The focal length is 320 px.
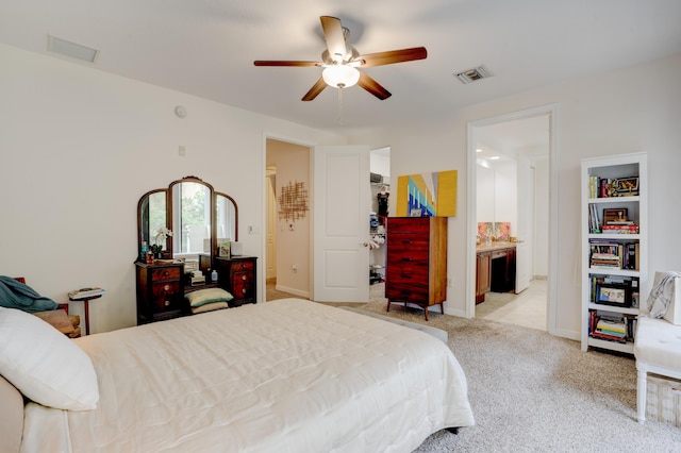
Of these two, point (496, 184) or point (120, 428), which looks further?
point (496, 184)

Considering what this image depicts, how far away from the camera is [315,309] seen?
2346mm

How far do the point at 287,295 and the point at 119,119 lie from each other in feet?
11.3

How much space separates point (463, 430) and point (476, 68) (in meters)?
2.97

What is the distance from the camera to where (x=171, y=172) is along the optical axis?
3604mm

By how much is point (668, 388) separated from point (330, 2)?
321cm

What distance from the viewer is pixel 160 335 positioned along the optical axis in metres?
1.81

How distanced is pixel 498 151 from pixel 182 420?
583cm

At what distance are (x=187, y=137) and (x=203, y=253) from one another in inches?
54.3

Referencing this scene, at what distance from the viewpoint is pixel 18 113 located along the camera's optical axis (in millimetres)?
2719

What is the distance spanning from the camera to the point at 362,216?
4922 mm

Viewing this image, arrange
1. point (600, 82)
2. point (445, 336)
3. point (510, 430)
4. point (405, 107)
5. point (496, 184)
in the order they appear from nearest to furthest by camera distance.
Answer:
1. point (510, 430)
2. point (445, 336)
3. point (600, 82)
4. point (405, 107)
5. point (496, 184)

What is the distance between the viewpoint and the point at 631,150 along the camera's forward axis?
297 centimetres

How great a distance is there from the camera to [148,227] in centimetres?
343

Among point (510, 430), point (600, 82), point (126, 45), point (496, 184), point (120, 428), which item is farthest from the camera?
point (496, 184)

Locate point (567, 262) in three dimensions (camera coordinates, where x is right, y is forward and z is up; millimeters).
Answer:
(2400, 3359, -377)

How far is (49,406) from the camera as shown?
1.05 m

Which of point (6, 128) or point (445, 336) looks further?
point (6, 128)

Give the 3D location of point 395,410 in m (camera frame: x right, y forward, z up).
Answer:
(0.24, 1.36, -0.79)

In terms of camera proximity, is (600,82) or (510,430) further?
(600,82)

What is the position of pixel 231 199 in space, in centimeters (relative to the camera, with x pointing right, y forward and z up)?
(-140, 407, 35)

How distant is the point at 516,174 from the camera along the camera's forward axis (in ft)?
20.1

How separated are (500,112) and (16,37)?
4.66 m
